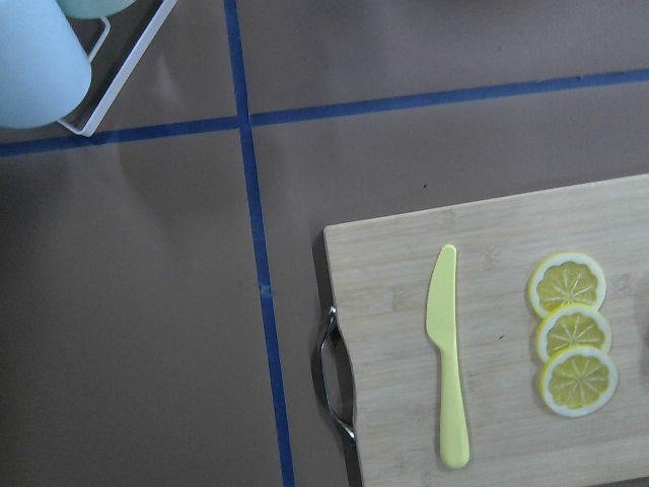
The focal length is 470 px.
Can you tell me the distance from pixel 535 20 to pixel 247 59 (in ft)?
0.751

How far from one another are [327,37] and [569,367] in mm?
321

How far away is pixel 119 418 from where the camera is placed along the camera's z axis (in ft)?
1.250

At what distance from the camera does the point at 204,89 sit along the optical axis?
371 mm

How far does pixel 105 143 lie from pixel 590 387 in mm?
427

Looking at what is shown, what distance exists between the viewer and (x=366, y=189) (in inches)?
14.78

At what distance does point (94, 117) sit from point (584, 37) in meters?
0.388

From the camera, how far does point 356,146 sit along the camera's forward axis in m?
0.374

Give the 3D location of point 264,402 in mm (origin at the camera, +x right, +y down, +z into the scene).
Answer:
(-49, 126, 382)

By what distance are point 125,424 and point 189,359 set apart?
0.074m

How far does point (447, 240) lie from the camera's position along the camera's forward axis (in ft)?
1.201

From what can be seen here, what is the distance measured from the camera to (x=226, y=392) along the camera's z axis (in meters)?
0.381

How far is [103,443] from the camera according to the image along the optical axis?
38.2cm

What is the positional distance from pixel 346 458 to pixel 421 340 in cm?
11.6

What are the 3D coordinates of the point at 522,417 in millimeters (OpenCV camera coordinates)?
(157, 136, 374)

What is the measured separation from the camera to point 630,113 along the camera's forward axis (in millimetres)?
374

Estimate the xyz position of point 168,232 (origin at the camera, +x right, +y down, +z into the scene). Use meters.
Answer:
(-0.124, -0.011, 0.376)

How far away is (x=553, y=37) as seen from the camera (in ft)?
1.219
